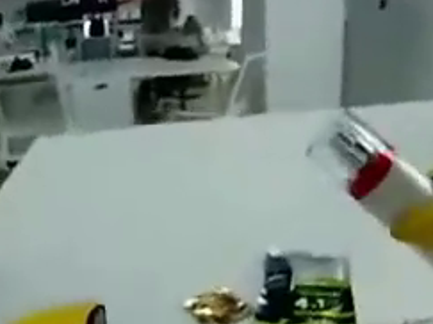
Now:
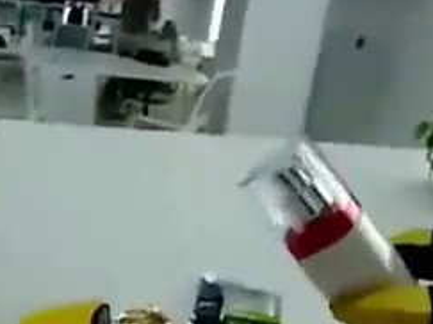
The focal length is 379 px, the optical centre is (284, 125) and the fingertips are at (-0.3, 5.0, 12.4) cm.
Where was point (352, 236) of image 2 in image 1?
[394, 174]
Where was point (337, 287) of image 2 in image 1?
[393, 214]
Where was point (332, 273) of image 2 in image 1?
[386, 205]
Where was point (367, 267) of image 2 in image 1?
[412, 195]
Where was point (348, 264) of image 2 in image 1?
[397, 196]
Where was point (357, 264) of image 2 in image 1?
[404, 194]
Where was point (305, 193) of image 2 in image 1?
[353, 149]
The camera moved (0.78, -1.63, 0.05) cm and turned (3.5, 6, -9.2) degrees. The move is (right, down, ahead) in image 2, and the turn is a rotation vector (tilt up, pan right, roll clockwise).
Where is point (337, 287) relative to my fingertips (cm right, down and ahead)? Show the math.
Match in image 1: (393, 214)
Lens distortion: too large to triangulate
Estimated depth ≈ 17.1 cm
Right of the camera ≈ 2.6 cm
Down from the camera ≈ 7.9 cm
From the fingertips = (right, down, depth) - fingertips = (2.6, 7.9, 17.1) - (-0.3, 5.0, 12.4) = (2.9, 2.9, 4.7) cm
Between the fingers? no
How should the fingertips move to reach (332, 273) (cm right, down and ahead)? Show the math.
Match in image 1: (386, 205)
Lens distortion: too large to triangulate
Estimated depth ≈ 17.0 cm
Right of the camera ≈ 2.3 cm
Down from the camera ≈ 7.1 cm
From the fingertips = (right, down, depth) - fingertips = (2.3, 7.1, 17.0) - (-0.3, 5.0, 12.4) = (2.6, 2.1, 4.6) cm
Between the fingers? no
